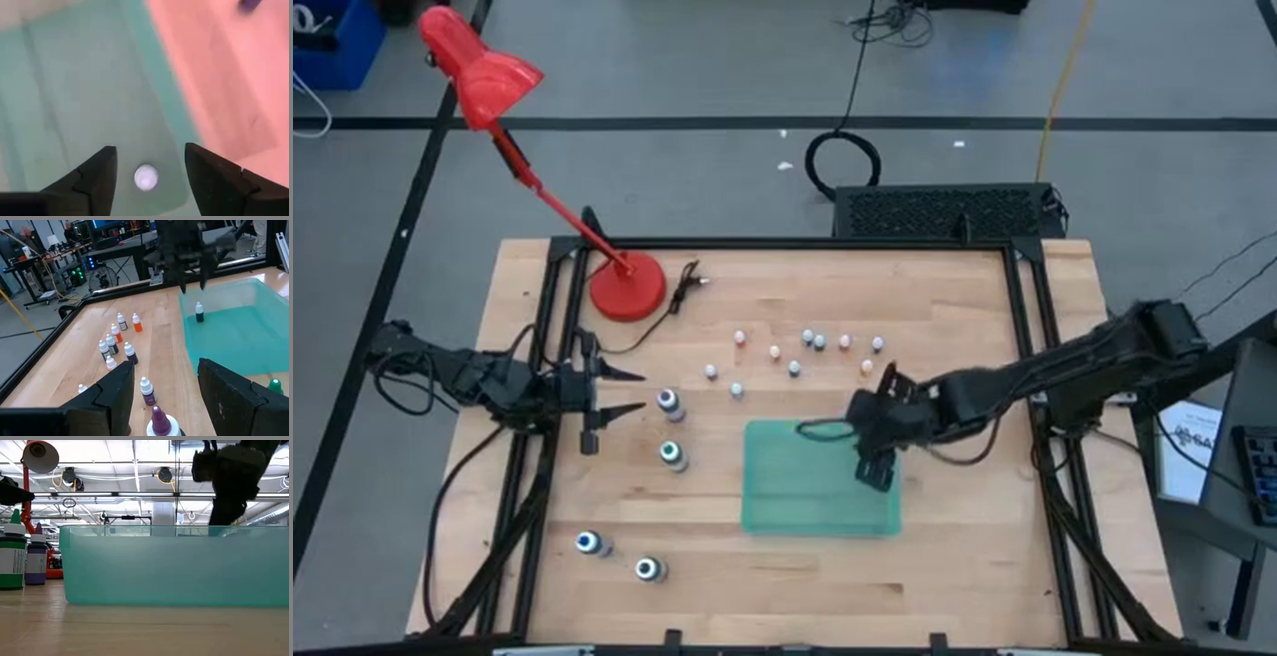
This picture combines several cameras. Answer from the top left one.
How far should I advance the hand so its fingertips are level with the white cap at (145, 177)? around 0.04 metres
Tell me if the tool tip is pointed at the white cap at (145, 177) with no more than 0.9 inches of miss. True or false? false
